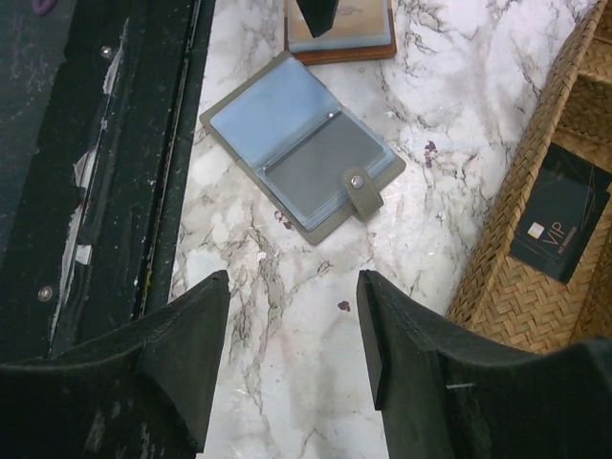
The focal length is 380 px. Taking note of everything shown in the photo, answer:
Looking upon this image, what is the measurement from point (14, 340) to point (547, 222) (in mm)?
428

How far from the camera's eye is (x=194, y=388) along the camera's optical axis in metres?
0.103

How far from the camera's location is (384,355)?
0.106 metres

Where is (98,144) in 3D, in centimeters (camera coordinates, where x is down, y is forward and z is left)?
(-8.1, 34.4, 19.4)

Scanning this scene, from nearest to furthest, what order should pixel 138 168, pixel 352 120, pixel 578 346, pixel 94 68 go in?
pixel 578 346, pixel 352 120, pixel 138 168, pixel 94 68

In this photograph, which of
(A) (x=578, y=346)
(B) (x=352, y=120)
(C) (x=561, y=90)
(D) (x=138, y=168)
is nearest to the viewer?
(A) (x=578, y=346)

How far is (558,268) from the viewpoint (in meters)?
0.275

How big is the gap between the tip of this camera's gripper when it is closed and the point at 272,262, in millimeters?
153

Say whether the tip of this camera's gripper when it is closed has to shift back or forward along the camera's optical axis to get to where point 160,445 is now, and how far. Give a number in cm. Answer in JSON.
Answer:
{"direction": "back", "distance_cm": 6.8}

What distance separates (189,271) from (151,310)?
0.043 meters

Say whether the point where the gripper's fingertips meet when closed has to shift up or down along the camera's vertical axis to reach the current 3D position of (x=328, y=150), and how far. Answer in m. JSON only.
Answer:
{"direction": "up", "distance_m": 0.087}

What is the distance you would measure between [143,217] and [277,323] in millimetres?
149

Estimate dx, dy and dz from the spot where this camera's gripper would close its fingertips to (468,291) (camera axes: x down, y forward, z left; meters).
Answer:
(0.019, 0.094, -0.109)

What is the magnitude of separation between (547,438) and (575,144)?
0.342 m

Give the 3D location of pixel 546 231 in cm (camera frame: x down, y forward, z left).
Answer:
(0.0, 28.3, -18.1)

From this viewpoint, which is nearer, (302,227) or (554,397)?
(554,397)

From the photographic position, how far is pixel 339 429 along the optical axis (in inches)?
10.28

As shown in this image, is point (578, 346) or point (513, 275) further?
point (513, 275)

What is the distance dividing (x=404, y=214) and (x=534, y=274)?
0.346 ft

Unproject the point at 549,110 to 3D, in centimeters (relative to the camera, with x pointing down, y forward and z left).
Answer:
(-8.6, 26.1, -16.9)

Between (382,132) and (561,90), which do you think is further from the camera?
(382,132)

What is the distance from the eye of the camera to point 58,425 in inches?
2.14

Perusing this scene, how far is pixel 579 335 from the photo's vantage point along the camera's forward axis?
0.256m

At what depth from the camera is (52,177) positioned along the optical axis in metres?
0.336

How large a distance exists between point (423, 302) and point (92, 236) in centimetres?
28.0

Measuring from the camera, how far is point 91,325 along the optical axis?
298 mm

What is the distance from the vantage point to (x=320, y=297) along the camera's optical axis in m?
0.288
